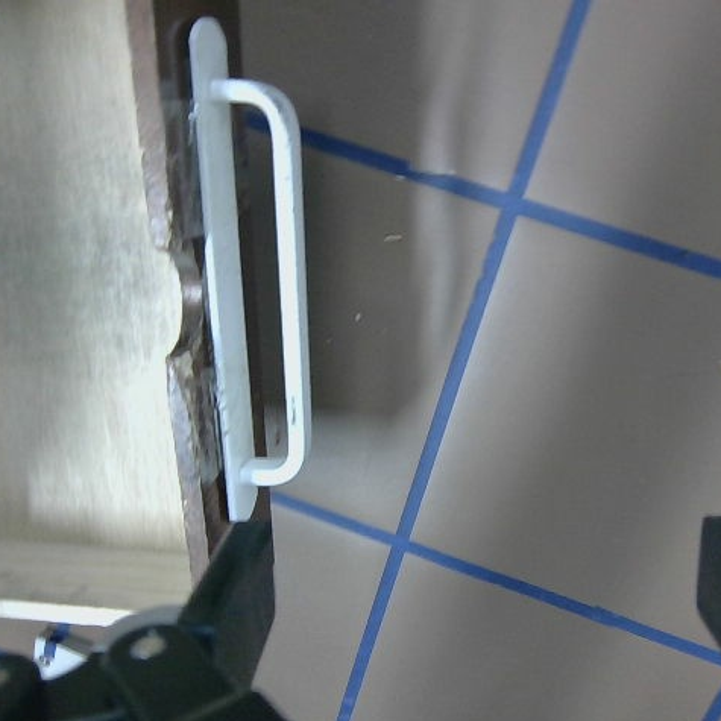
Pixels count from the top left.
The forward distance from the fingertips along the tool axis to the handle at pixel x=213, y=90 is 0.12 metres.
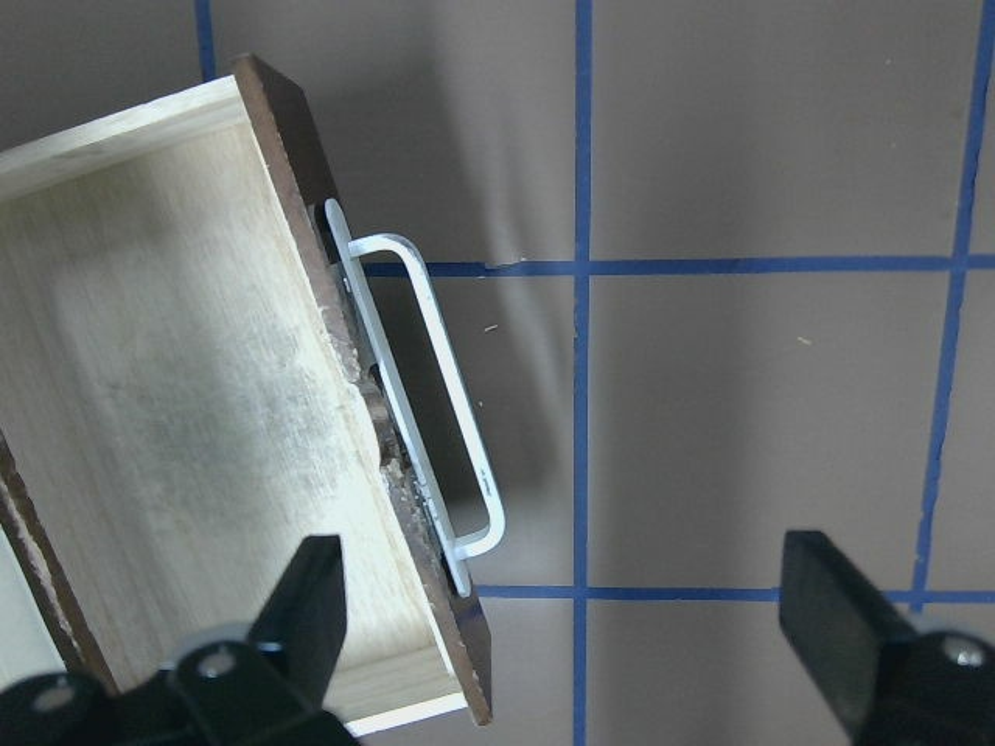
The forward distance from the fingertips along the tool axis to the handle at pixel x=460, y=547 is 0.19 metres.
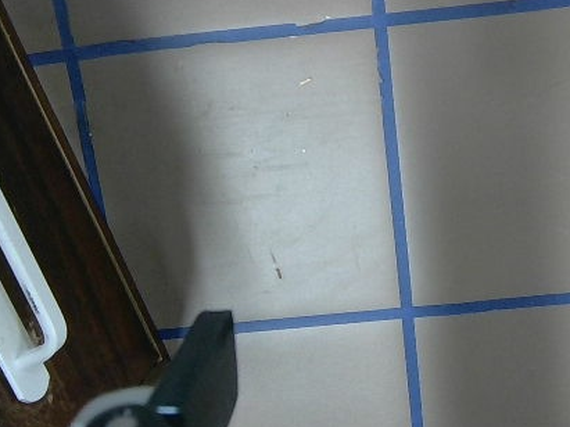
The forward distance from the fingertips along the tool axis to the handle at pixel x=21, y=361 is 0.18 metres.
